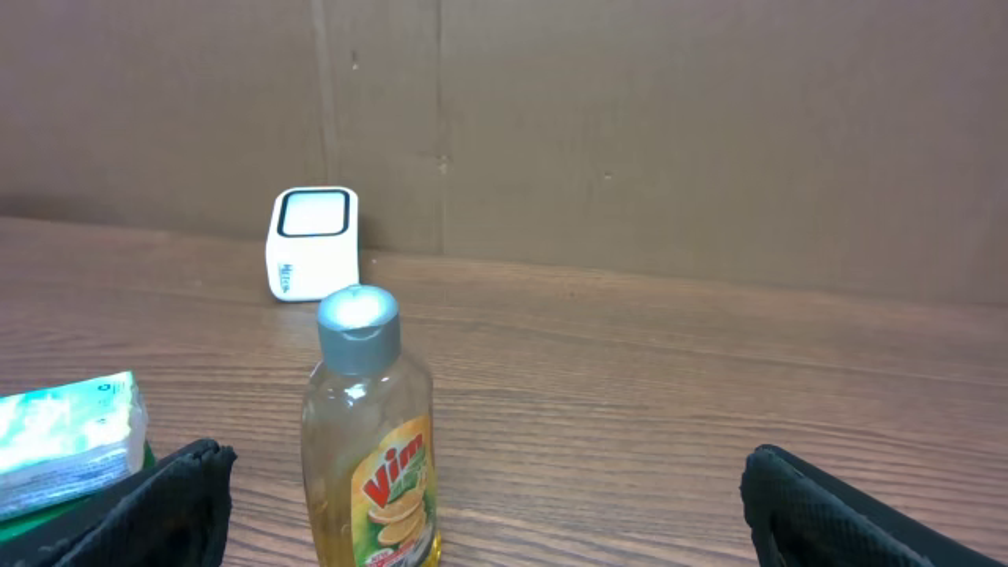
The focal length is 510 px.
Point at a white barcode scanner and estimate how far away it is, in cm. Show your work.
Location: (312, 226)
Edges: (266, 245), (356, 243)
Span in the image = √((356 − 266)² + (245 − 243)²) = 90 px
Actual span ≈ 8.8 cm
Depth = focal length × actual span ÷ span in the image = 510 × 8.8 ÷ 90 = 49.9 cm
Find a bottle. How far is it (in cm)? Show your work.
Location: (366, 418)
Edges: (303, 430), (430, 424)
Span in the image = √((430 − 303)² + (430 − 424)²) = 127 px
Actual span ≈ 5.2 cm
Depth = focal length × actual span ÷ span in the image = 510 × 5.2 ÷ 127 = 20.9 cm
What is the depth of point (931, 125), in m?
0.505
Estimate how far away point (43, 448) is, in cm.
19.5
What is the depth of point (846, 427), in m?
0.381
